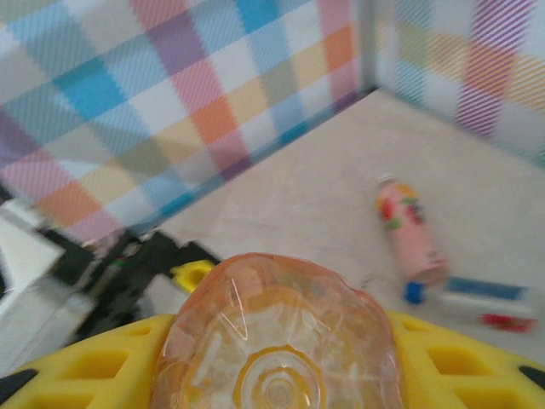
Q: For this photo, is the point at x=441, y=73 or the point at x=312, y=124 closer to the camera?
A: point at x=441, y=73
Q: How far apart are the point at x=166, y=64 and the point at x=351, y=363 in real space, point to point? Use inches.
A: 25.7
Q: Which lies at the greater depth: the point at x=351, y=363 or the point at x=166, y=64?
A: point at x=166, y=64
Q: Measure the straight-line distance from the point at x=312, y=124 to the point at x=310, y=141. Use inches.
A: 4.9
